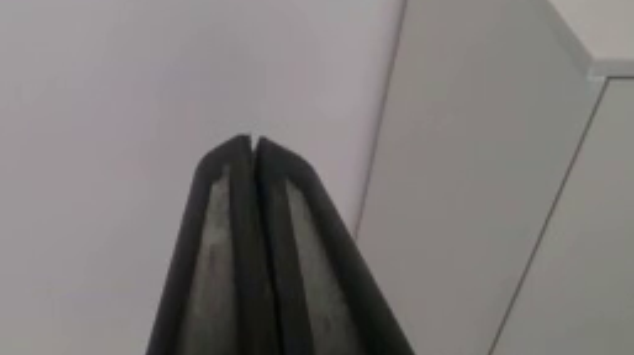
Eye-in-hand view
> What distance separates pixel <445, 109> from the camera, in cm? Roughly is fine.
65cm
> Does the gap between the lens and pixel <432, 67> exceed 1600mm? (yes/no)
no
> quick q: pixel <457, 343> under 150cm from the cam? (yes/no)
yes
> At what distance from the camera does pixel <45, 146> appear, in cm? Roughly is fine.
77cm
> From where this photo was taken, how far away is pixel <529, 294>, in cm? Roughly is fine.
55cm
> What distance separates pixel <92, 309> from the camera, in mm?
938mm
